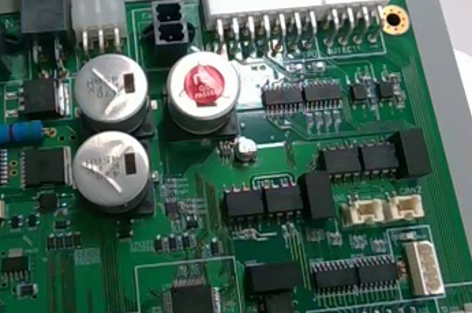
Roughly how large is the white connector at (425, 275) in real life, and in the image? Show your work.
True size ≈ 1.2 cm
Endpoints: (418, 241), (430, 294)
Size in pixels = √((430 - 418)² + (294 - 241)²) = 54 px
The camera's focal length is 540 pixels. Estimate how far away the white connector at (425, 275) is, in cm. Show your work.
Depth = focal length × true size / size in pixels = 540 × 1.2 / 54 = 12.0 cm
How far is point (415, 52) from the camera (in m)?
0.150
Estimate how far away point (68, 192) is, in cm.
13.8
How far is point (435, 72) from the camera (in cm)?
14.7
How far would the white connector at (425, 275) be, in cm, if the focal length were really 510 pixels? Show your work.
Depth = focal length × true size / size in pixels = 510 × 1.2 / 54 = 11.3 cm
